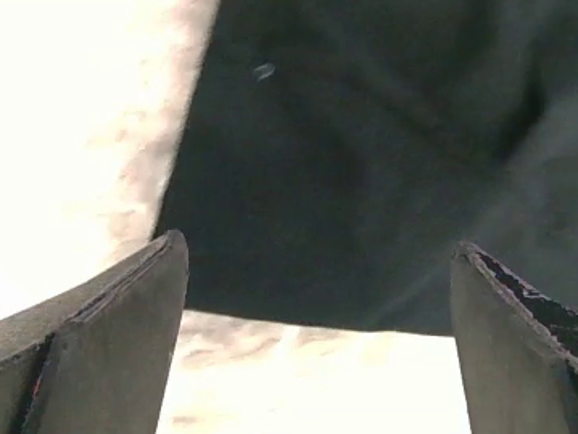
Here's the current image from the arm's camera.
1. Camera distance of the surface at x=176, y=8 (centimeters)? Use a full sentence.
The depth of the surface at x=176, y=8 is 19.5 cm.
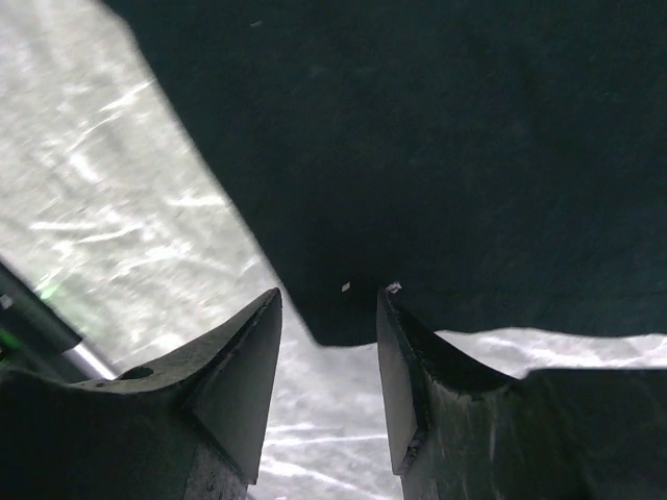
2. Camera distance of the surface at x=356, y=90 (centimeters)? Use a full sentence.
The depth of the surface at x=356, y=90 is 11.6 cm.
